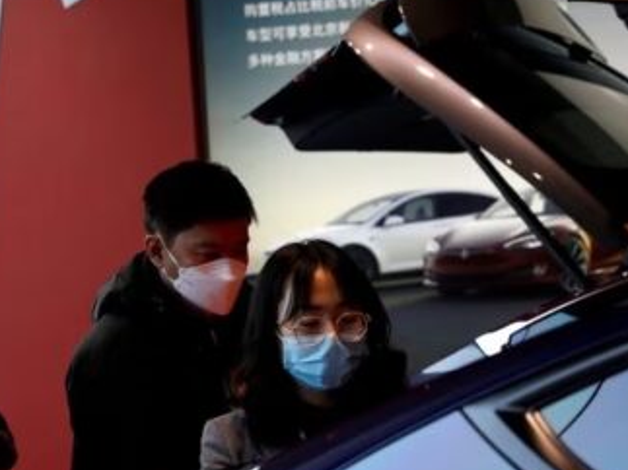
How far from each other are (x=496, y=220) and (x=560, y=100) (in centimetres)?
213

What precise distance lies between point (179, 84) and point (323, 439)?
312 centimetres

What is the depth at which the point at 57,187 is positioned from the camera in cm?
501

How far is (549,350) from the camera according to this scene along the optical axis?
1747 millimetres

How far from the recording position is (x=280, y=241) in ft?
16.0

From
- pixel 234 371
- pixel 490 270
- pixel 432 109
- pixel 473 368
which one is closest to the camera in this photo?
pixel 473 368

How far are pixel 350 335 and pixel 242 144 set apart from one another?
211cm

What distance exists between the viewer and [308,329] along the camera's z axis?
111 inches

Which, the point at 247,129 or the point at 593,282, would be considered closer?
the point at 593,282

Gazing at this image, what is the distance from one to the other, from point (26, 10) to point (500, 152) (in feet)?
9.45

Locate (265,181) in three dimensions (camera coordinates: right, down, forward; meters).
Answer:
(-0.14, -0.16, 4.87)

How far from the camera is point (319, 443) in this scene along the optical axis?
1.88 meters

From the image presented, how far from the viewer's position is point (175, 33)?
4.90 m

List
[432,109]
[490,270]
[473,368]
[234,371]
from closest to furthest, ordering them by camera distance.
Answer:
[473,368], [432,109], [234,371], [490,270]

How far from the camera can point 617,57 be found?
4.59 m

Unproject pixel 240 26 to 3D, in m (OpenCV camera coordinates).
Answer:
(-0.22, -0.61, 4.88)

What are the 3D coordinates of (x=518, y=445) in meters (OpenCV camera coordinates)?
(0.22, 0.22, 1.75)

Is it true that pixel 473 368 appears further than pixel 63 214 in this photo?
No

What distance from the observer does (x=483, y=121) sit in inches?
94.7

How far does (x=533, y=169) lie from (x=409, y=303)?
2441 millimetres

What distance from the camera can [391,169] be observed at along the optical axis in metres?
4.80

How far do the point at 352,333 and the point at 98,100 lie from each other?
7.61 ft

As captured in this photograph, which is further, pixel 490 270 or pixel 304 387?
pixel 490 270
